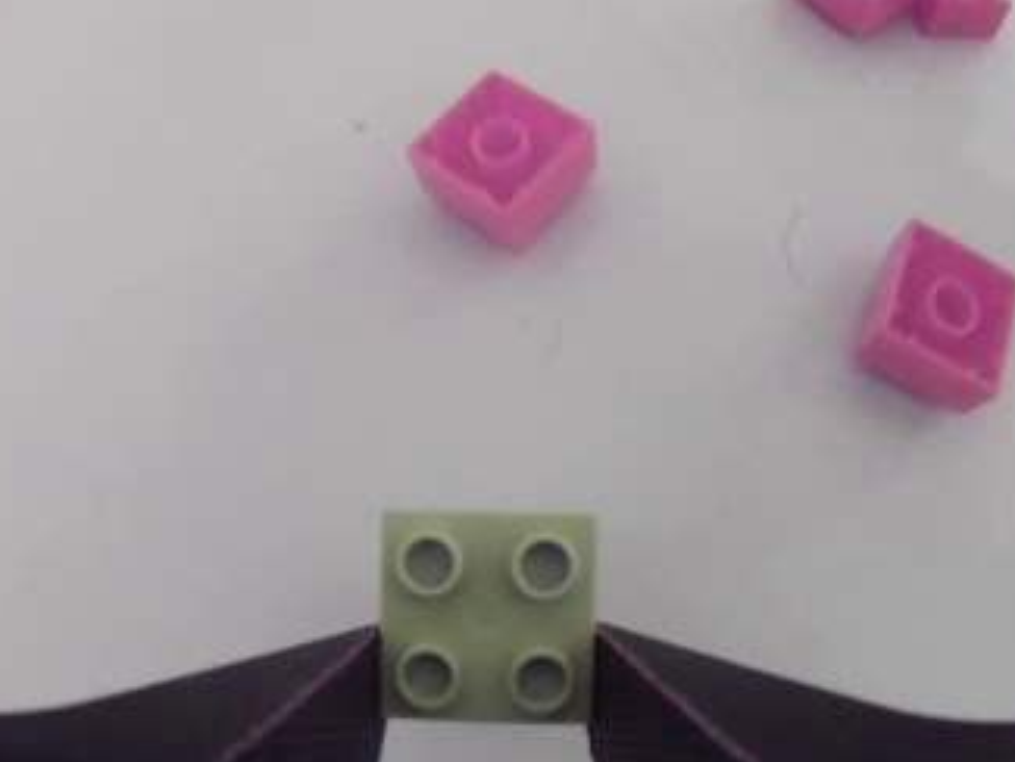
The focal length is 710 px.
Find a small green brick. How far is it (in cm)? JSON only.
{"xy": [488, 573], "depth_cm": 10.1}
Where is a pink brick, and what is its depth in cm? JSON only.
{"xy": [501, 157], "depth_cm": 15.8}
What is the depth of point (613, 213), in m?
0.166
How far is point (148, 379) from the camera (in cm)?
17.9
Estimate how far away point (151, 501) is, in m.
0.172
